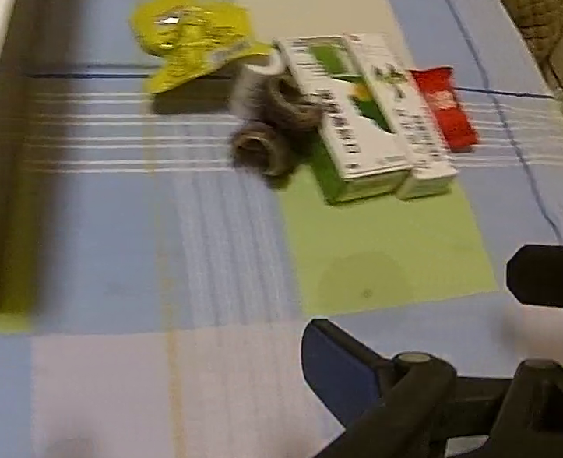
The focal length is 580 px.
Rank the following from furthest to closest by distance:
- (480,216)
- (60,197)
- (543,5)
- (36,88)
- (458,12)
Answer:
(543,5) → (458,12) → (480,216) → (36,88) → (60,197)

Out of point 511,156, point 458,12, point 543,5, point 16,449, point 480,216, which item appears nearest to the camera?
point 16,449

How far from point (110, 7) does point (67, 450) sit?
302 millimetres

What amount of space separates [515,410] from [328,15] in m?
0.42

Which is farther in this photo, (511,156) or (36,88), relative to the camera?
(511,156)

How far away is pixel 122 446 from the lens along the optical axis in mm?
257

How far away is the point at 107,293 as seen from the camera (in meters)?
0.29

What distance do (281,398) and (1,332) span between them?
0.15m

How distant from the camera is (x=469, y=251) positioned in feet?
1.26

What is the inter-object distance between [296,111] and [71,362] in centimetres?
18.1

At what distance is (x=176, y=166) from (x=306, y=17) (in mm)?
185

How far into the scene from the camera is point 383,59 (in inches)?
16.02

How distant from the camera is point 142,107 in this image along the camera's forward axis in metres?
0.35

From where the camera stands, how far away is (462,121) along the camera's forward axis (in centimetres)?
41.5

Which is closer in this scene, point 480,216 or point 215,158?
point 215,158

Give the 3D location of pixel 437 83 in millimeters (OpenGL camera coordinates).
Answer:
(121, 105, -420)

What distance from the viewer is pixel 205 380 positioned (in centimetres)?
28.7

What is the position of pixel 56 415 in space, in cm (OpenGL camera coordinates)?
(-10.3, -9.1, -25.4)

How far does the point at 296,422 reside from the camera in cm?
29.1

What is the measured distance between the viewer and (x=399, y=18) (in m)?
0.48

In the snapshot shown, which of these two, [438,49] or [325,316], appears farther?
[438,49]

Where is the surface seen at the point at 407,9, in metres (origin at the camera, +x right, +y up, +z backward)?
(0.122, 0.193, -0.494)

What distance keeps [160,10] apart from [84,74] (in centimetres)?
7.5
